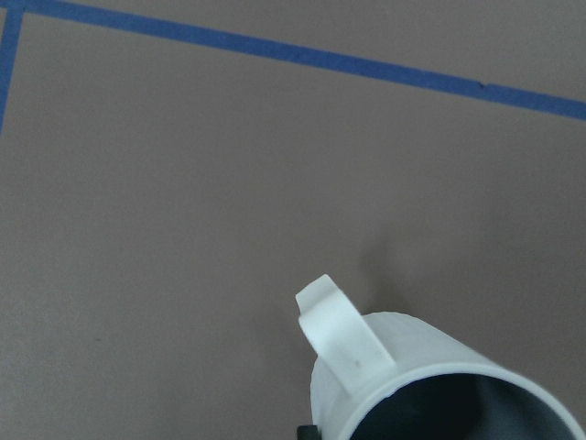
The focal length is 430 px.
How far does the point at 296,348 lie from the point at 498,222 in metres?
0.13

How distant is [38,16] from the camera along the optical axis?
0.24 meters

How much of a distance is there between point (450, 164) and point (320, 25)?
4.10 inches

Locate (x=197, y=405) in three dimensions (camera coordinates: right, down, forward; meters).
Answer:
(-0.055, 0.104, 0.243)

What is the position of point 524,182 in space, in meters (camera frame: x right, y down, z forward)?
(0.126, -0.022, 0.232)

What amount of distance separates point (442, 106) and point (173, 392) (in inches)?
8.64

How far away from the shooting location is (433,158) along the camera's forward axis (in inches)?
9.17

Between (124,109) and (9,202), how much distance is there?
3.35 inches

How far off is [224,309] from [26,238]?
12.1 centimetres

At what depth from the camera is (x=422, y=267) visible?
0.23 m

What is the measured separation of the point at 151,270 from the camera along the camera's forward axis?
24.1 centimetres

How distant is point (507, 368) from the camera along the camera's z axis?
0.23m

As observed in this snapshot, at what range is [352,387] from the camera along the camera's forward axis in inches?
6.35

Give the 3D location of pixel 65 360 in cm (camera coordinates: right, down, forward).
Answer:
(-13.1, 8.0, 24.5)

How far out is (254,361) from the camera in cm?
24.1

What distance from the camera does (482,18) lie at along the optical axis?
229 millimetres

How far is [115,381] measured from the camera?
244 millimetres

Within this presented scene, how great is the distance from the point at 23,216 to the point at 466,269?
25.1 cm
